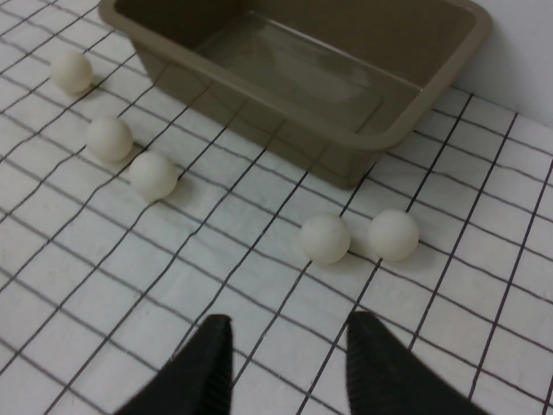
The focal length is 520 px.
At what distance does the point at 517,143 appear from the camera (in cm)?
47.8

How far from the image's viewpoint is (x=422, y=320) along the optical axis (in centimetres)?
37.8

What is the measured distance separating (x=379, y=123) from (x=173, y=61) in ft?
0.643

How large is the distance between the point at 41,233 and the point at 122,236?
0.066 m

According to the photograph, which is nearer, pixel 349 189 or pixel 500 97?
pixel 349 189

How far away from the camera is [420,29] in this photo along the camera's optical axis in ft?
1.556

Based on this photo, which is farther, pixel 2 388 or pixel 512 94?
pixel 512 94

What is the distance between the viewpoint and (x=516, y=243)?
1.363ft

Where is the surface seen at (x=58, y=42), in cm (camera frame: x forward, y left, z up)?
(57.1, 23.6, 17.8)

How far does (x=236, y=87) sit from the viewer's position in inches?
15.50

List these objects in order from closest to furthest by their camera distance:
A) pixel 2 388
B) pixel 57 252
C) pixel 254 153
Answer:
pixel 2 388 → pixel 57 252 → pixel 254 153

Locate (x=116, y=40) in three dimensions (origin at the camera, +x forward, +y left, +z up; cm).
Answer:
(57.3, 17.4, 18.2)

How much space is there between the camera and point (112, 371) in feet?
1.174

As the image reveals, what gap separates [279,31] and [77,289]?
13.34 inches

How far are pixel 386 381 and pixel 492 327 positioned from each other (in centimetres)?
32.4

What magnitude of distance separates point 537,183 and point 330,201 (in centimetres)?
17.9

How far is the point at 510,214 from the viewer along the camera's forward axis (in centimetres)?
43.1

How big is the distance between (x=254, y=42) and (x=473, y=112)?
23.6 centimetres

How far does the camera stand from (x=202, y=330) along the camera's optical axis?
10.7 cm

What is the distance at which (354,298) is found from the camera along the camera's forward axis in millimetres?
388

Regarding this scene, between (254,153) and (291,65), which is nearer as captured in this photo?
(254,153)

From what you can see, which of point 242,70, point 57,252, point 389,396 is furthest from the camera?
point 242,70

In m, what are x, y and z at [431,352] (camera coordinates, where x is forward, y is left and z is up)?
(0.364, -0.108, -0.101)
